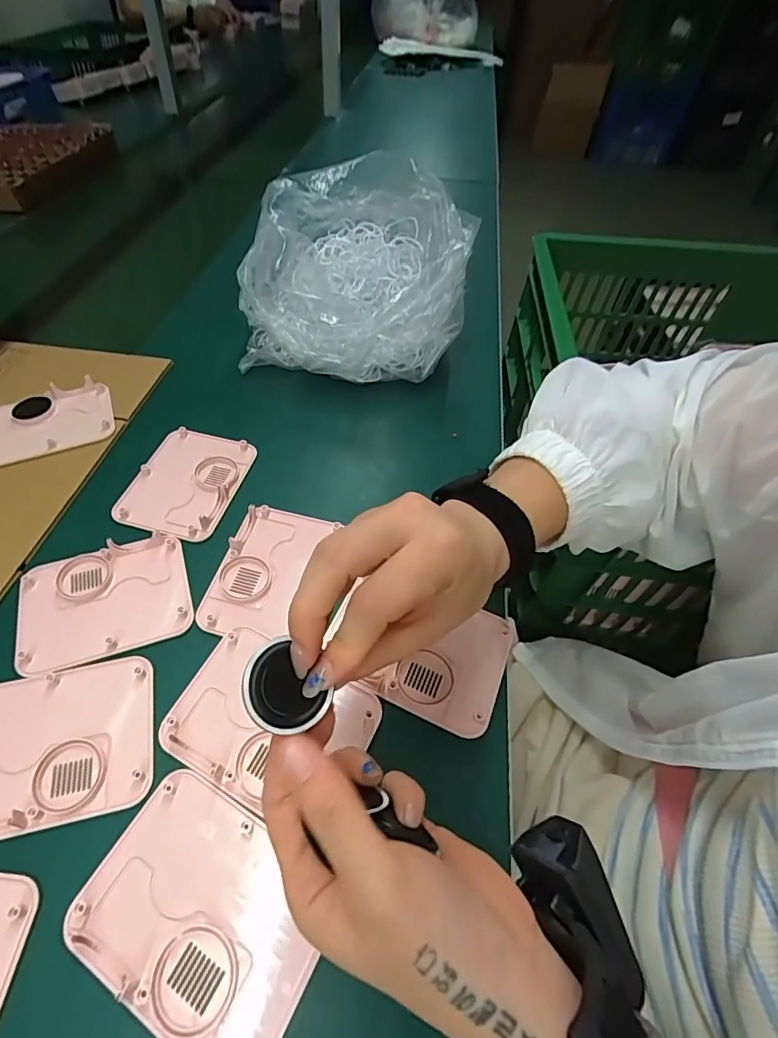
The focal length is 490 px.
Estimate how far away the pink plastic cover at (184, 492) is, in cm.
46.1
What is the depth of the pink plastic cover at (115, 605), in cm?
38.4
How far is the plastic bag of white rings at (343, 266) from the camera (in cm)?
55.3
